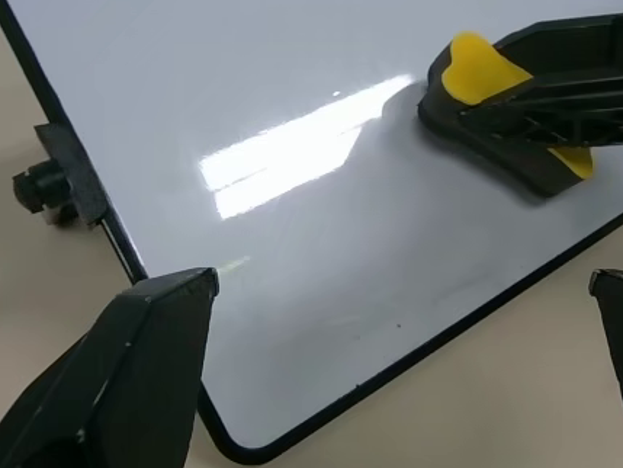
Operator: Using depth, how far is the point at (251, 305) from the point at (498, 239)?
Robot: 9.7 centimetres
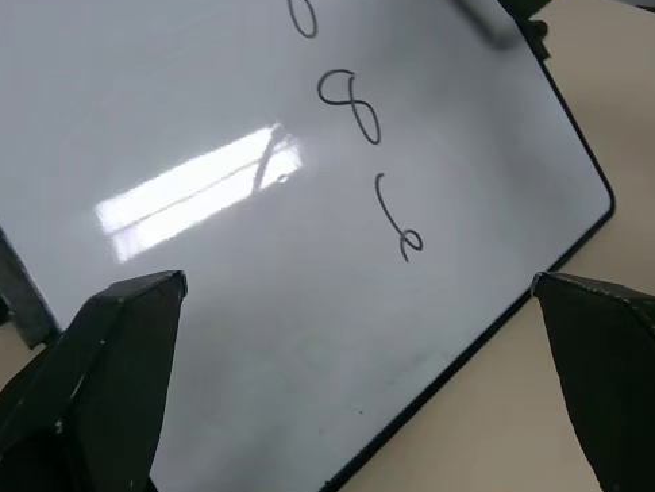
Operator: Using depth, how far is the point at (268, 245) from the point at (204, 199)?
Robot: 2.6 centimetres
